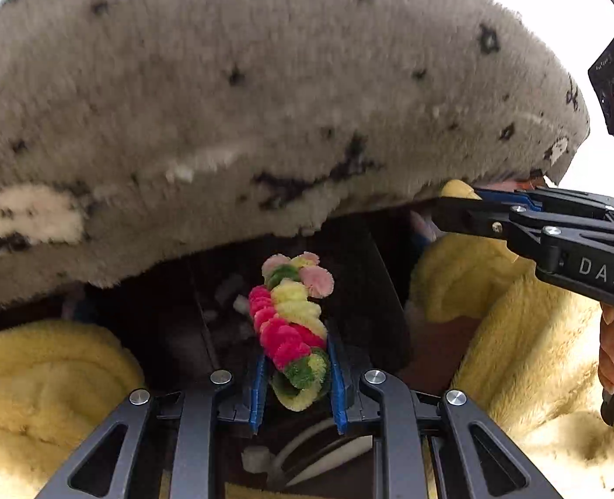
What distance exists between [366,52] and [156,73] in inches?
3.52

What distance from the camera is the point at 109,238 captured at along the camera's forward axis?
13.1cm

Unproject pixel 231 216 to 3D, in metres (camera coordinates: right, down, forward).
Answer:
(-0.050, -0.022, 0.175)

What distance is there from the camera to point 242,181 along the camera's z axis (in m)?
0.146

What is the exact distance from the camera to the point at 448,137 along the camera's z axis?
0.173 meters

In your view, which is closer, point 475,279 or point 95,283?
point 95,283

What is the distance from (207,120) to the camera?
101 mm

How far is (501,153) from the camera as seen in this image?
0.221 m

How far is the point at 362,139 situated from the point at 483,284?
27.3 cm

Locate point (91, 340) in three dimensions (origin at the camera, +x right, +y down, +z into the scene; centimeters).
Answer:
(-21.9, 9.0, 19.7)

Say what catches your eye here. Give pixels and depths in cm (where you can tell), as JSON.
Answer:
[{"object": "fuzzy chenille twist", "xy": [287, 322], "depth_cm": 10.3}, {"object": "grey blanket", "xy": [233, 108], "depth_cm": 10.1}, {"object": "dark bin", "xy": [368, 283]}]

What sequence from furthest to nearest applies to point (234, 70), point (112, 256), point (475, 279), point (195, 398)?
point (475, 279)
point (112, 256)
point (234, 70)
point (195, 398)

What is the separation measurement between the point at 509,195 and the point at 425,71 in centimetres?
8.4

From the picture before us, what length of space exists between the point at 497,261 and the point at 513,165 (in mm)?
127

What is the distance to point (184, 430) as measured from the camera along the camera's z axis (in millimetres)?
51

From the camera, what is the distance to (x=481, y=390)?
0.211m

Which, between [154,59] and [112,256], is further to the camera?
[112,256]

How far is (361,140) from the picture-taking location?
0.151 m
